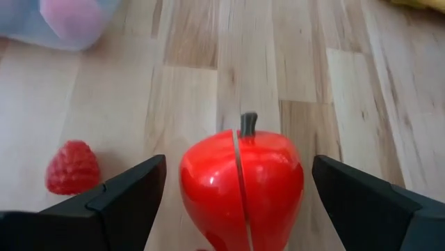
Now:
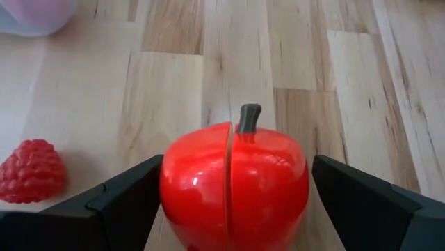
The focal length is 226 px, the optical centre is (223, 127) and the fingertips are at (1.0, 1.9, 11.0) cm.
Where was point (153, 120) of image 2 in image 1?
[174, 125]
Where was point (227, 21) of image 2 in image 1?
[238, 39]
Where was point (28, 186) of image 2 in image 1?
[75, 180]
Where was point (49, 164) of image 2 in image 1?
[90, 162]
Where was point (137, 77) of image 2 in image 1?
[159, 88]
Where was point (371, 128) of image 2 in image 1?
[364, 137]
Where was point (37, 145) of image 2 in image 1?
[78, 145]
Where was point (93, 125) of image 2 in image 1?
[122, 129]
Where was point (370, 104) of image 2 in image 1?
[363, 116]
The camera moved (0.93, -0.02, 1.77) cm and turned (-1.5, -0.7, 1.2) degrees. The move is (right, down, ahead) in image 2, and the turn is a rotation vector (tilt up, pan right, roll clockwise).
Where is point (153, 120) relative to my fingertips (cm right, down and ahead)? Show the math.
Same point in image 1: (174, 125)
Lens distortion: small
Corrected for the turn = (174, 125) rotated by (1.5, 0.7, -1.2) degrees = (177, 120)
Parallax in x = 177 - 153 = 24 px
Pixels from centre = 177 - 223 = -46 px
Depth = (focal length * move right - pixels from centre * move ahead) / parallax = (226 * 0.93 - (-46) * 1.77) / 24 = (210.18 - (-81.42)) / 24 = 291.6 / 24 = 12.2 cm
Right of the camera = (x - centre x) * depth / focal length = (153 - 223) * 12.2 / 226 = -3.8 cm
Down from the camera = (y - centre y) * depth / focal length = (120 - 127) * 12.2 / 226 = -0.4 cm
Offset = (right, down, depth) - fingertips = (-3.8, -0.4, 12.2) - (1.0, 1.9, 11.0) = (-4.8, -2.3, 1.2) cm
Is that point where the fingertips would close? no
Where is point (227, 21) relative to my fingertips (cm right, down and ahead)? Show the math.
Same point in image 1: (238, 39)
Lens distortion: small
Corrected for the turn = (238, 39) rotated by (1.5, 0.7, -1.2) degrees = (239, 32)
Parallax in x = 239 - 227 = 12 px
Pixels from centre = 239 - 223 = 16 px
Depth = (focal length * move right - pixels from centre * move ahead) / parallax = (226 * 0.93 - 16 * 1.77) / 12 = (210.18 - 28.32) / 12 = 181.86 / 12 = 15.2 cm
Right of the camera = (x - centre x) * depth / focal length = (227 - 223) * 15.2 / 226 = 0.3 cm
Down from the camera = (y - centre y) * depth / focal length = (21 - 127) * 15.2 / 226 = -7.1 cm
Offset = (right, down, depth) - fingertips = (0.3, -7.1, 15.2) - (1.0, 1.9, 11.0) = (-0.7, -9.0, 4.2) cm
Is that point where the fingertips would close? no
